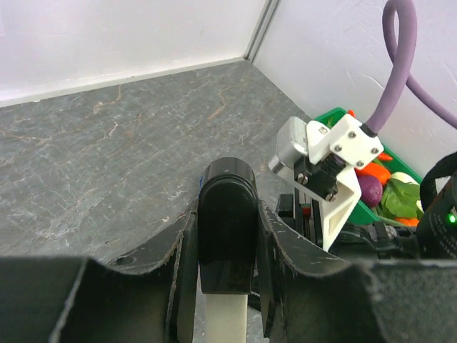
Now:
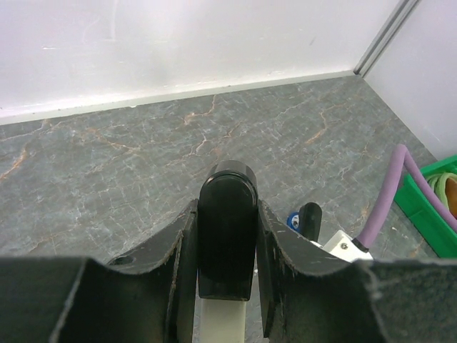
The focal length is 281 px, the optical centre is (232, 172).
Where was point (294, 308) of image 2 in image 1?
on the gripper
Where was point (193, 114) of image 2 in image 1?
[101, 104]
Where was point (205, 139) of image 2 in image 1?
[116, 124]
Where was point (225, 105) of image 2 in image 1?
[131, 93]
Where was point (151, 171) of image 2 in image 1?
[67, 157]
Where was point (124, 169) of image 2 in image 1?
[38, 159]
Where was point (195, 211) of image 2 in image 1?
on the gripper
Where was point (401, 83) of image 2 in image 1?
[281, 64]
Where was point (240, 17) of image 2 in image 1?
[132, 11]
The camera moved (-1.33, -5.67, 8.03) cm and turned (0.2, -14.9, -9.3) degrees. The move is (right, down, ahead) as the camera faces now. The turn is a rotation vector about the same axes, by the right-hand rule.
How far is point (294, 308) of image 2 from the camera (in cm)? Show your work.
In image 1: it moves with the camera, so can't triangulate
Estimated depth ≈ 6.6 cm
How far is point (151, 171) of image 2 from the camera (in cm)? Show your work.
In image 1: (67, 157)
Lens distortion: small
Without the rotation = (67, 157) rotated by (-0.2, 14.9, 9.3) degrees = (158, 141)
Parallax in y = 141 - 171 = -30 px
Pixels from centre = 141 - 172 = -31 px
Depth = (focal length × move down - pixels from centre × move ahead) / parallax = (281 × (-5.67) - (-31) × 8.03) / (-30) = (-1593.27 - (-248.93)) / (-30) = -1344.34 / (-30) = 44.8 cm
